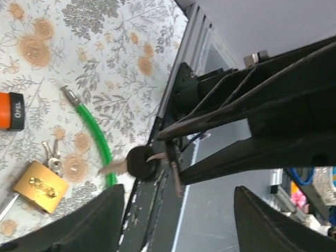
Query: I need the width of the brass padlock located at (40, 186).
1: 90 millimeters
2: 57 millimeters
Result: 2: 57 millimeters
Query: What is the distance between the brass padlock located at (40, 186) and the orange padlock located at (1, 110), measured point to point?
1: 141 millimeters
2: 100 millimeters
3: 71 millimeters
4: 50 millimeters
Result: 2: 100 millimeters
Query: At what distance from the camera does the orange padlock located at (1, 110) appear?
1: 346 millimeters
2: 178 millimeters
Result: 1: 346 millimeters
